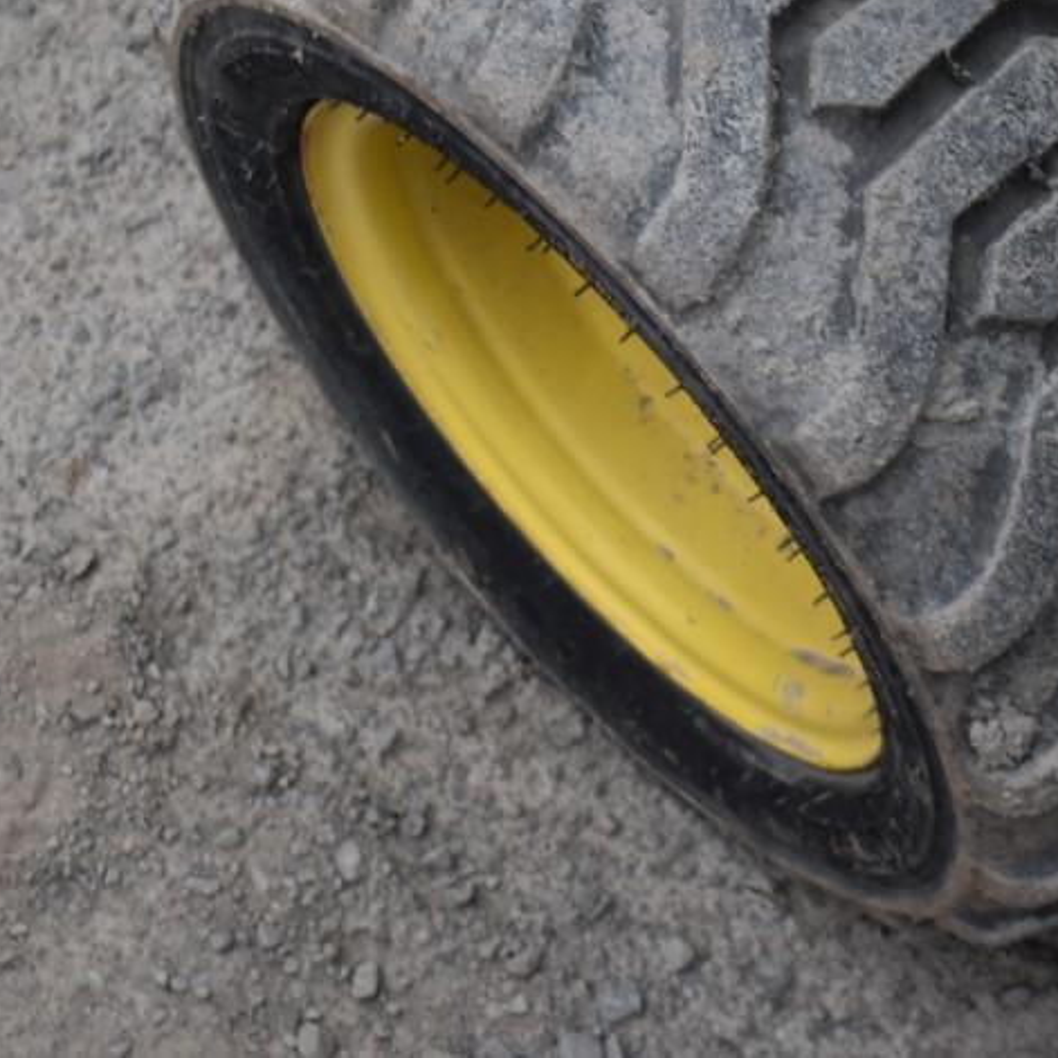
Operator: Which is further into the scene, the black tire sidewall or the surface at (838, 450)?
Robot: The black tire sidewall.
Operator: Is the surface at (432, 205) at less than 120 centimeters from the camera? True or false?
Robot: False.
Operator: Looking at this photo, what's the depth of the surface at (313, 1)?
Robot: 129 centimeters.
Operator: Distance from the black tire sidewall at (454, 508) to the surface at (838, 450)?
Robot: 35 centimeters.
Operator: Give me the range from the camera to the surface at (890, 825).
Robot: 138 centimeters.
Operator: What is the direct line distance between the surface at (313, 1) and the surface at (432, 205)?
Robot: 22 centimeters.
